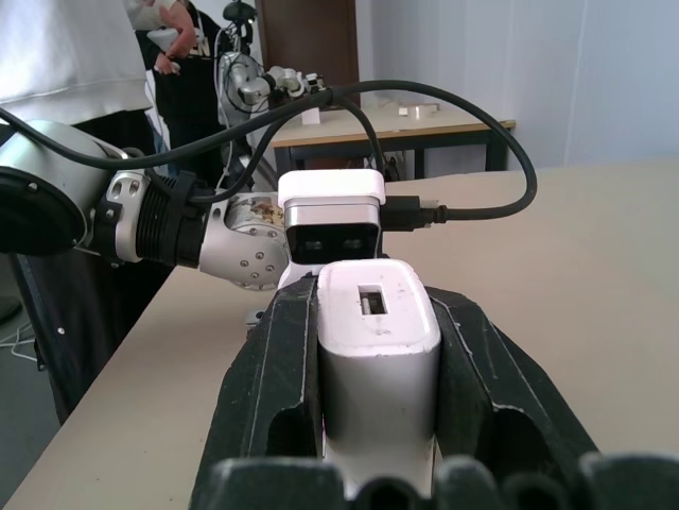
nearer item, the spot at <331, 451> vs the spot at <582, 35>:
The spot at <331, 451>.
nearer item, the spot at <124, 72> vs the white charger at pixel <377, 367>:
The white charger at pixel <377, 367>.
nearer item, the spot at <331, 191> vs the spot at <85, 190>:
The spot at <331, 191>.
